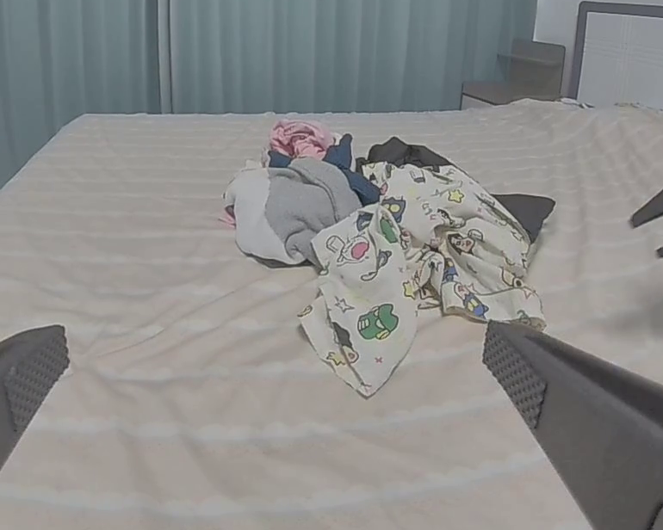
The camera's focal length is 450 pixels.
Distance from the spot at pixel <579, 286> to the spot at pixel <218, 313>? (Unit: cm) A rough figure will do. 50 centimetres
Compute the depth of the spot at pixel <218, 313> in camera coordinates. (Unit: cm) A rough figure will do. 55 centimetres
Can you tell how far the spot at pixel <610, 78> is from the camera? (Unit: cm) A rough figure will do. 152 centimetres
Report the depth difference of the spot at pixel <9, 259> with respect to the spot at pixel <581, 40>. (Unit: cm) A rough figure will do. -102 centimetres
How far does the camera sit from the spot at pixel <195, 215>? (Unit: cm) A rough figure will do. 76 centimetres
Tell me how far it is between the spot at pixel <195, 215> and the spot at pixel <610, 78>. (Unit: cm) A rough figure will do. 166 centimetres
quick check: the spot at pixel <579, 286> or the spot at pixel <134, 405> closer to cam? the spot at pixel <134, 405>
